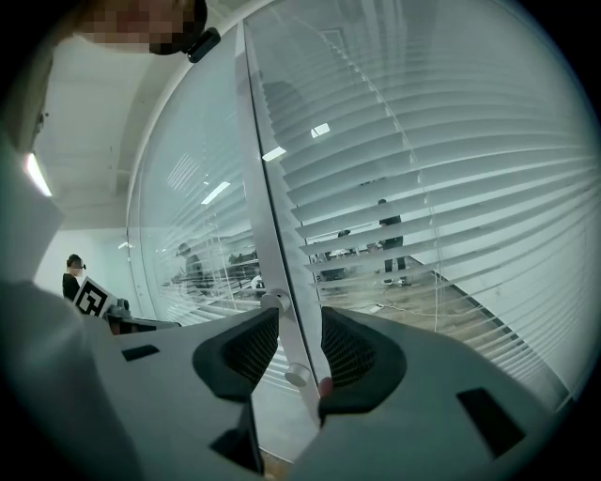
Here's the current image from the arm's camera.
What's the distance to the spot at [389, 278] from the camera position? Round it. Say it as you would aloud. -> Thirteen centimetres.
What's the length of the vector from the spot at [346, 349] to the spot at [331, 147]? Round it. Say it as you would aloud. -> Nineteen centimetres.
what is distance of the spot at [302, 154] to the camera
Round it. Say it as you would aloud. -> Sixteen centimetres.
